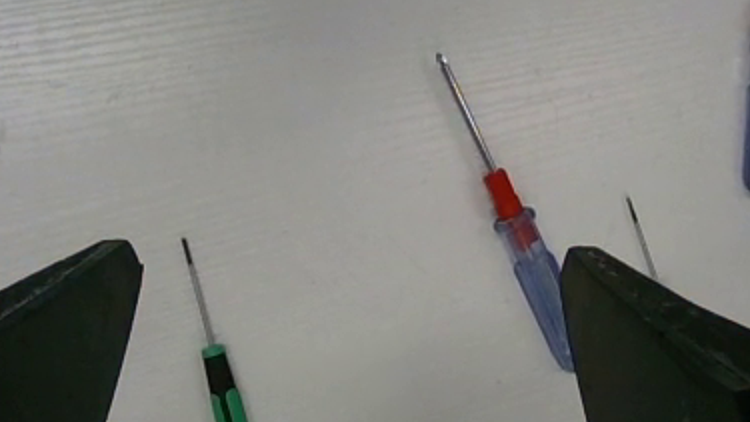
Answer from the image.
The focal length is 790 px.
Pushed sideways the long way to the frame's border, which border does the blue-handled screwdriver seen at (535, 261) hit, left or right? Left.
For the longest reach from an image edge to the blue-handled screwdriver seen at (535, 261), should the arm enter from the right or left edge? Left.
